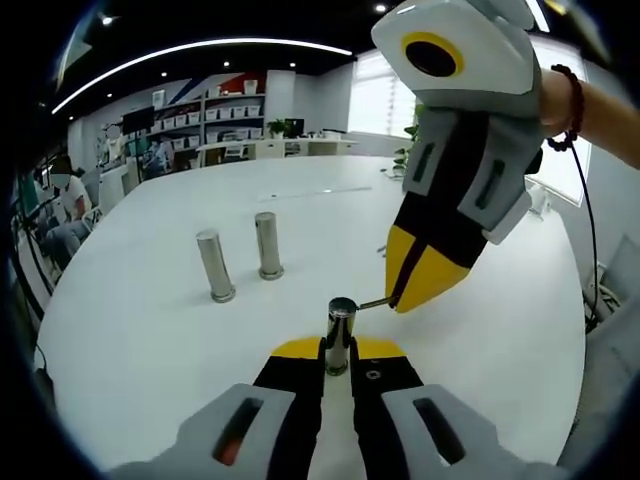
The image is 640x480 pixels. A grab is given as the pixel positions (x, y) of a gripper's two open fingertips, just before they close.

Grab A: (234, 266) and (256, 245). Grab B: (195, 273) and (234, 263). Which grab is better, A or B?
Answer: B

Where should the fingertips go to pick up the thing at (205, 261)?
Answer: [[193, 271], [236, 258]]

